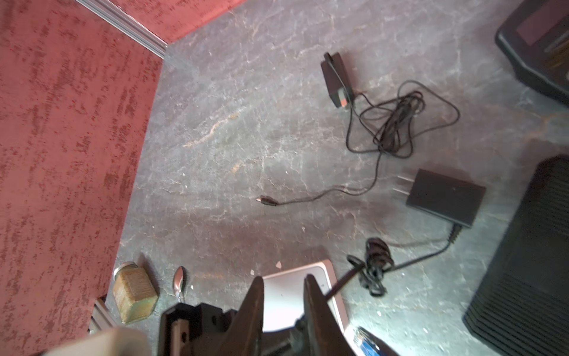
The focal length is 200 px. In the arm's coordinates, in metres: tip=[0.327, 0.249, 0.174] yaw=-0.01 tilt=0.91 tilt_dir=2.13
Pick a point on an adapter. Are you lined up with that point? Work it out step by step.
Adapter: pixel (447, 197)
Spot straight below the gripper: (361, 253)
Error right in the image ~ 0.083 m
Error up in the image ~ 0.049 m
Image right, in the arm's axes = (cos(yaw), sin(yaw)) = (cos(-0.01), sin(-0.01)) = (1.000, -0.010)
Image up, in the arm's axes = (-sin(yaw), cos(yaw)) = (0.010, 1.000)
Move = error right * image right + error up * image up = 0.083 * (1.000, -0.010) + 0.049 * (0.010, 1.000) = (0.083, 0.048) m
New position = tip + move = (0.327, 0.249) + (0.083, 0.048) = (0.410, 0.297) m
Distance to move = sqrt(0.083**2 + 0.048**2) = 0.096 m
Lined up (within 0.02 m)? 0.096 >= 0.02, so no
